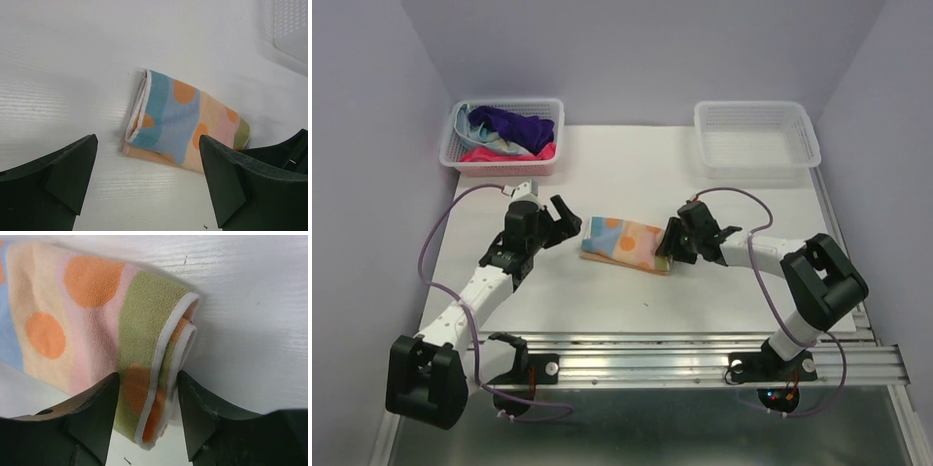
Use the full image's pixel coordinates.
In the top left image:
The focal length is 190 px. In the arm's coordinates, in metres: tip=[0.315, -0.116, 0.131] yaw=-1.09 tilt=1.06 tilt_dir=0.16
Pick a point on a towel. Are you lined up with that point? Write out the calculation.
Towel: pixel (178, 120)
Going straight down, the gripper lands at: (106, 137)
Gap right in the image ≈ 0.100 m
Gap up in the image ≈ 0.025 m
Image right, in the arm's axes = (cos(yaw), sin(yaw)) = (cos(-1.09), sin(-1.09)) = (0.462, -0.887)
Image up, in the arm's axes = (-sin(yaw), cos(yaw)) = (0.887, 0.462)
Move = gap right · image right + gap up · image up = 0.100 · (0.462, -0.887) + 0.025 · (0.887, 0.462) = (0.068, -0.077) m
New position = tip + move = (0.315, -0.116) + (0.068, -0.077) = (0.383, -0.193) m
Length of the move = √(0.068² + (-0.077)²) = 0.103 m
Lined up (within 0.02 m)? 0.103 ≥ 0.02, so no
